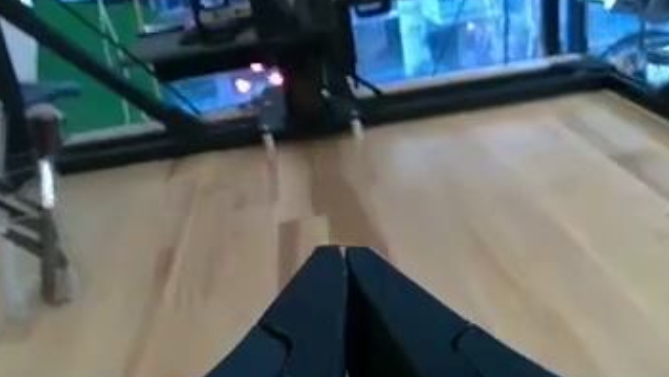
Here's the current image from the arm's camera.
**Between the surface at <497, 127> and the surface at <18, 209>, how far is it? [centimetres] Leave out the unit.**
50.0

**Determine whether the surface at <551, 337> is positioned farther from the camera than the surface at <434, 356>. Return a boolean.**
True

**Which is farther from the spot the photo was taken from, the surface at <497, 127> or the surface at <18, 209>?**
surface at <497, 127>

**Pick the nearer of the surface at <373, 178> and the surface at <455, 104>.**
surface at <373, 178>

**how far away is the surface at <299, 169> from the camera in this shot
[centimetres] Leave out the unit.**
67.0

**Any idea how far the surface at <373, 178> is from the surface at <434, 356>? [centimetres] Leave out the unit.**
54.9

